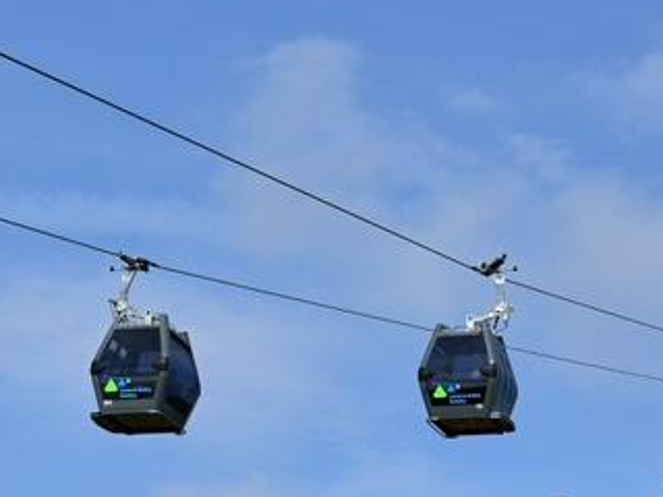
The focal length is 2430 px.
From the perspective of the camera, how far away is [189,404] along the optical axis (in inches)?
1588

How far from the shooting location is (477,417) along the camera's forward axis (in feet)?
136

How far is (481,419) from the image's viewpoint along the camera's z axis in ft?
136

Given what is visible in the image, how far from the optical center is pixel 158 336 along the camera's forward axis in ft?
130

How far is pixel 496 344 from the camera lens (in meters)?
41.8

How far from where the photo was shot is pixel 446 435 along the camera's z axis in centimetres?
4247

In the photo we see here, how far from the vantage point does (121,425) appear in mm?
39945
